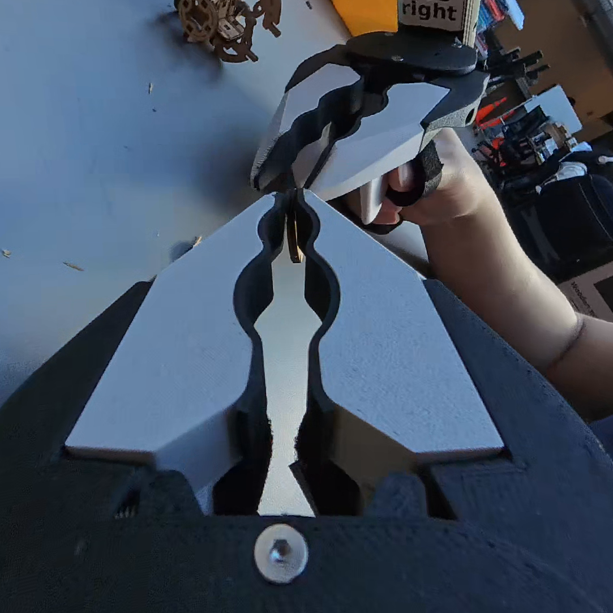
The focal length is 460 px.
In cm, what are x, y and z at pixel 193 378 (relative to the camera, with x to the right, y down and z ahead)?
(-1.9, 1.1, 7.7)

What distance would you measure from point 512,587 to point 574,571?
10 mm

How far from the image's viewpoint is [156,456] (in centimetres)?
6.7

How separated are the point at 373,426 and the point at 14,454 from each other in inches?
2.01

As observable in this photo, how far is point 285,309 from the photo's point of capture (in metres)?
0.208

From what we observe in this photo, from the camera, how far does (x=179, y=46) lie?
21.2 cm

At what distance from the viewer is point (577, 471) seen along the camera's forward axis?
6.7cm

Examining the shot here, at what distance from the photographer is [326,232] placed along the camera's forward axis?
110 millimetres

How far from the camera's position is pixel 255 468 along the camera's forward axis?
0.163 m

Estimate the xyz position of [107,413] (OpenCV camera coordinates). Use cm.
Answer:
(-3.1, 1.6, 7.2)

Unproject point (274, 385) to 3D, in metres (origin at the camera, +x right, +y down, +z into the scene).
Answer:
(-0.013, 0.029, 0.185)

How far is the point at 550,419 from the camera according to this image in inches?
2.86

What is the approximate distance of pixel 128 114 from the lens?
0.553 feet

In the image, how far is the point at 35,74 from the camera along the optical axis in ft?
0.460

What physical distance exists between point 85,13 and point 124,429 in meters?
0.180
